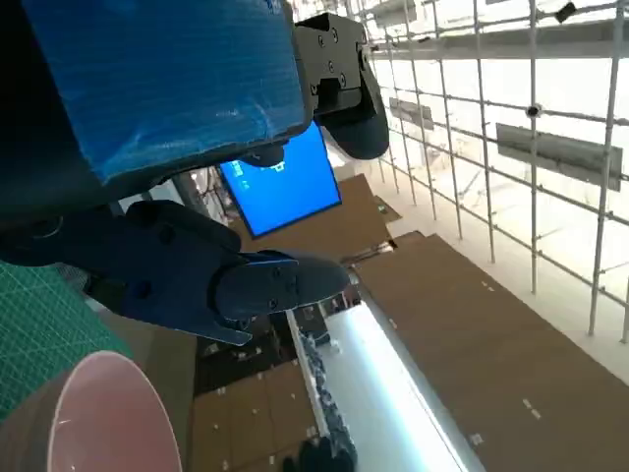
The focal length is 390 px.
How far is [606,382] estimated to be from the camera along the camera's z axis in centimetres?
229.0

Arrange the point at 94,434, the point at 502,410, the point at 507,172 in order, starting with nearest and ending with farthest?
the point at 94,434, the point at 502,410, the point at 507,172

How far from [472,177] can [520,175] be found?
0.69 m

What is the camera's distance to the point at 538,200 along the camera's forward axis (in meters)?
3.40

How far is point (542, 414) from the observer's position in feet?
7.26

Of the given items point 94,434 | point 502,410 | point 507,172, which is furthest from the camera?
point 507,172

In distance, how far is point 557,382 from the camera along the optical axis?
235.4 centimetres

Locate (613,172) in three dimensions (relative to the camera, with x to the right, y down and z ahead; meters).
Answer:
(2.068, -0.453, 2.625)

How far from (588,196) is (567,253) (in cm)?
54.4

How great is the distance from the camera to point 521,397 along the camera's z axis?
2.32 meters

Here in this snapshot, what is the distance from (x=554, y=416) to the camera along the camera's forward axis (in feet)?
7.17

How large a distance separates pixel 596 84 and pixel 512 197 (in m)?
1.29

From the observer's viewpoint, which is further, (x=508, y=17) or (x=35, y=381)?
(x=508, y=17)

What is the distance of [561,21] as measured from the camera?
259.5cm

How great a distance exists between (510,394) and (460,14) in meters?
3.24

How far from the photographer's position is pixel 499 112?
3507 mm

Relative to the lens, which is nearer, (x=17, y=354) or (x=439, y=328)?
(x=17, y=354)

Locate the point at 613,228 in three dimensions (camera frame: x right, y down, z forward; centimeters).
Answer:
(215.8, -7.1, 273.8)

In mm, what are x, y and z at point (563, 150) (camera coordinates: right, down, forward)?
(1951, -682, 2974)

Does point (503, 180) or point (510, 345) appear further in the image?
point (503, 180)

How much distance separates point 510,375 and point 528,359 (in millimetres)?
185

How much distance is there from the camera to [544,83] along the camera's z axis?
9.728 ft

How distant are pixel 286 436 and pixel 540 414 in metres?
1.50
